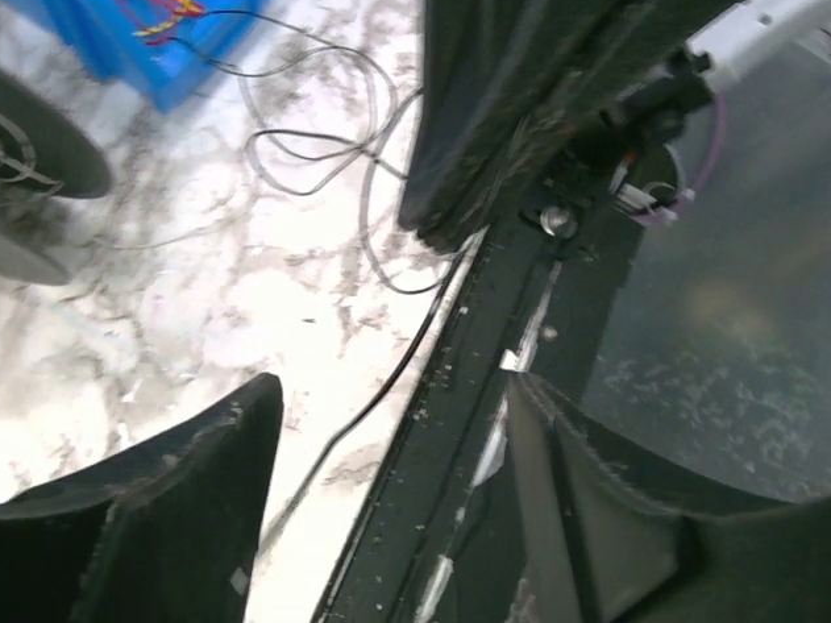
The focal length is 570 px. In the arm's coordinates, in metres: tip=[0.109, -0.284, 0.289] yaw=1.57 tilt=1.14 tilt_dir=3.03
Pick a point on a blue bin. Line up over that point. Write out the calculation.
Blue bin: at (88, 30)
Where the gripper would land: (314, 435)
Error right in the picture ≈ -0.160 m
Error up in the picture ≈ 0.246 m
Picture right, in the arm's axes = (cos(yaw), sin(yaw)) = (cos(1.57), sin(1.57)) = (0.001, 1.000)
Picture up, in the arm's axes = (-sin(yaw), cos(yaw)) = (-1.000, 0.001)
Move = error right × picture right + error up × picture up = -0.160 × (0.001, 1.000) + 0.246 × (-1.000, 0.001) = (-0.246, -0.160) m
Goal = tip + move = (0.109, -0.284) + (-0.246, -0.160) = (-0.137, -0.444) m
Distance to move = √((-0.246)² + (-0.160)²) = 0.293 m
Lined up before moving (within 0.02 m)? 0.293 ≥ 0.02, so no
